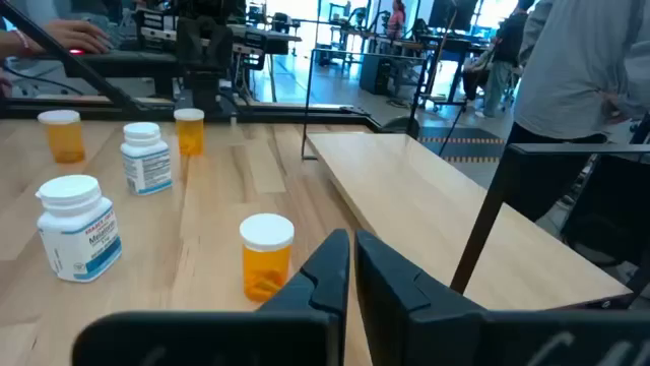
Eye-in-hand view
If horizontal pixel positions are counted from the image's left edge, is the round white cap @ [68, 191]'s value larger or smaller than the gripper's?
Smaller
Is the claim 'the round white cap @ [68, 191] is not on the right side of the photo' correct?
Yes
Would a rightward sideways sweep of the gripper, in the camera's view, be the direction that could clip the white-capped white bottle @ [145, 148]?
No
